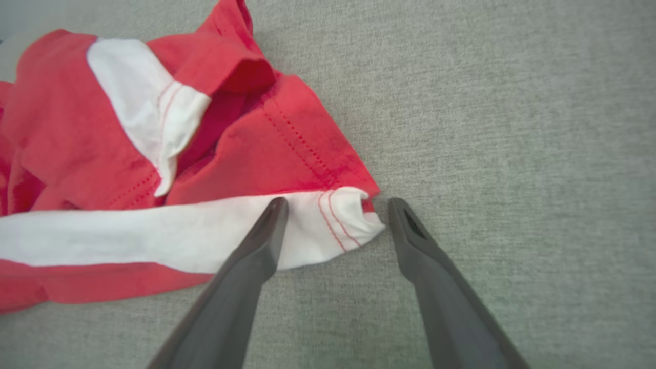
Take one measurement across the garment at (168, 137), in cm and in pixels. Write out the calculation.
Actual span ≈ 11.5 cm
Opposite edges: (151, 41), (196, 285)
Span in pixels = √((196 - 151)² + (285 - 41)²) = 248 px
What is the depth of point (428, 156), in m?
0.105
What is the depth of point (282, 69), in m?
0.138
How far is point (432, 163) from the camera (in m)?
0.104
